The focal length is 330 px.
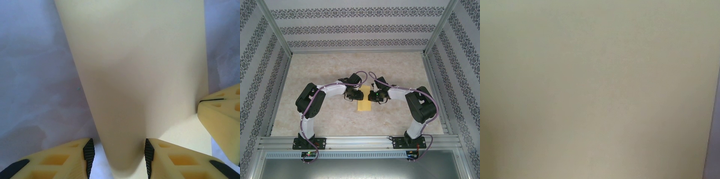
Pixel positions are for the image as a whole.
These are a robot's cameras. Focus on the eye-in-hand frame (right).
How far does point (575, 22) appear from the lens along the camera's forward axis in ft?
0.315

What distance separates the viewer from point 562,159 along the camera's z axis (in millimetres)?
103

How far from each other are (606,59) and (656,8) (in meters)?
0.019

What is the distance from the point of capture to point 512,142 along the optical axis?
0.384 ft

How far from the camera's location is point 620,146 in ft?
0.295

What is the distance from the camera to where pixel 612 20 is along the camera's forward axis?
0.089 meters

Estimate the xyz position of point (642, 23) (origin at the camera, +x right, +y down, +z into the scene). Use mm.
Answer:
(11, -16, 84)

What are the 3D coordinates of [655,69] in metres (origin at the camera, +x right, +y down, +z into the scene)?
(0.014, -0.005, 0.083)

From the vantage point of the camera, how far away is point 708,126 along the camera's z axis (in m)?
0.076

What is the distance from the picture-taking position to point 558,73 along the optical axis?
0.101 meters

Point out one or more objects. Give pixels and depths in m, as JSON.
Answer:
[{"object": "paper", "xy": [573, 72], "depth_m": 0.098}]

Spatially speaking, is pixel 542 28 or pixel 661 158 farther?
pixel 542 28

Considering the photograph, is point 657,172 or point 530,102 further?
point 530,102

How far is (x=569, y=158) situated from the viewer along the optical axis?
0.101 metres

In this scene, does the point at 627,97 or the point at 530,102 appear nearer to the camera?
the point at 627,97

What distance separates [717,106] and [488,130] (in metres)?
0.085

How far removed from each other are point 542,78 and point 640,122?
1.44 inches
